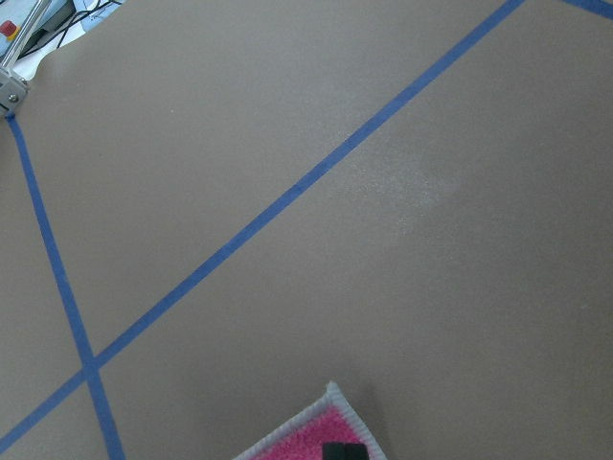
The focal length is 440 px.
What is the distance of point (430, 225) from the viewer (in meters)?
0.248

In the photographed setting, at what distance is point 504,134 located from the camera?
0.255 m

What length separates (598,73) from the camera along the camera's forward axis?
0.818 feet

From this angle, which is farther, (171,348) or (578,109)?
(171,348)

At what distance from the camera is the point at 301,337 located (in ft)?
0.809

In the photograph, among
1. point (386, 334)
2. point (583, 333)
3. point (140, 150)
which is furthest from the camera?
point (140, 150)

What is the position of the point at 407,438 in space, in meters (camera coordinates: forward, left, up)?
(0.204, -0.047, -0.097)

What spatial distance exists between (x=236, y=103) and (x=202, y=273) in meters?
0.149

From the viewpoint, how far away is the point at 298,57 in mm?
358

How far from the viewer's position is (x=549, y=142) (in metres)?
0.242

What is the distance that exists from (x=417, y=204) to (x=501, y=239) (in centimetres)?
5.0

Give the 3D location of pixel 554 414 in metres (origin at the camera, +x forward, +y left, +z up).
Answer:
(0.187, -0.105, -0.079)

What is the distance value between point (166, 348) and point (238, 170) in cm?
13.4

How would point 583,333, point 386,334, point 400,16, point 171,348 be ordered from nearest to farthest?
1. point 583,333
2. point 386,334
3. point 171,348
4. point 400,16

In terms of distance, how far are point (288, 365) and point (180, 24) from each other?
37.6 cm

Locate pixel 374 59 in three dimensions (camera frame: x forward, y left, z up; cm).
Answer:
(32.3, -4.9, 12.3)

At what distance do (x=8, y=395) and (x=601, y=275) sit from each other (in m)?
0.381

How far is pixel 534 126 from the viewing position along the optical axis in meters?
0.250

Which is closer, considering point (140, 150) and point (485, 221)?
point (485, 221)

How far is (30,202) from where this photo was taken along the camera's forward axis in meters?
0.416

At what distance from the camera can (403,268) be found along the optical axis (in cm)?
24.2

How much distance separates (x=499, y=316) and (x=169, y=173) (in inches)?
10.36

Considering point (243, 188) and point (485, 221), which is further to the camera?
point (243, 188)
